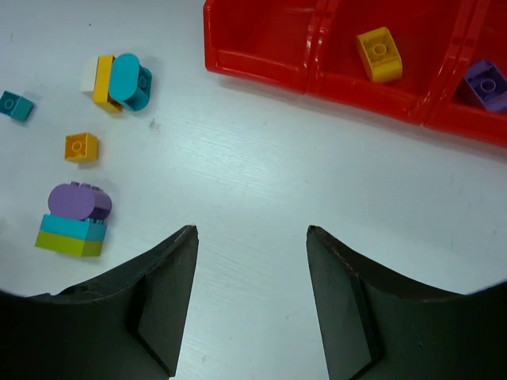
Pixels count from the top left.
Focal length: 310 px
### Suppose the frame were flipped horizontally; would the purple brick at (x=485, y=83) then be rightward of the tiny teal brick at (x=15, y=105)?
No

### If the image is read out row by row starting from the top, is the small orange brick at (x=81, y=146) reached before the purple brick at (x=485, y=83)?
No

### Looking from the bottom of the picture upward, is the small orange brick at (x=81, y=146) seen later than the purple brick at (x=485, y=83)?
No

### From the camera's view, which way, right or left, would the gripper need to slide to meet the small orange brick at (x=81, y=146)?
Left

### Going to the purple brick at (x=485, y=83) and then back again, does the gripper move rightward first, in the camera's view?
Yes

### If the tiny teal brick at (x=15, y=105) is handed over to where the yellow brick at (x=379, y=54) sits, which way does it travel in the image, right or left?
Right

